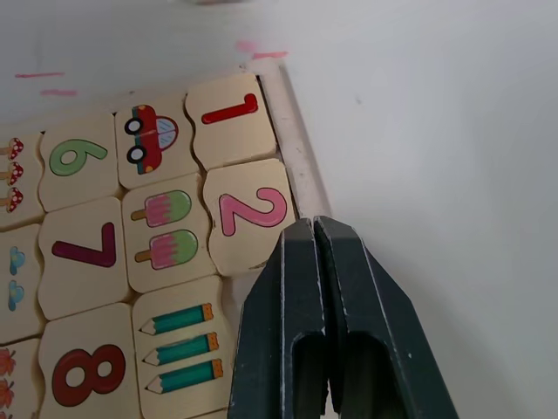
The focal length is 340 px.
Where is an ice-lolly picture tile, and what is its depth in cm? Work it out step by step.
Location: (227, 111)
Endpoints: (195, 128), (266, 112)
Apparent span = √((266 - 195)² + (128 - 112)²) = 73 px
Actual span ≈ 2.6 cm
Depth = focal length · actual span / apparent span = 340 · 2.6 / 73 = 12.1 cm
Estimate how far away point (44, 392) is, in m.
0.094
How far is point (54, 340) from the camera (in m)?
0.099
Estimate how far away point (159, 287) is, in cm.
10.2
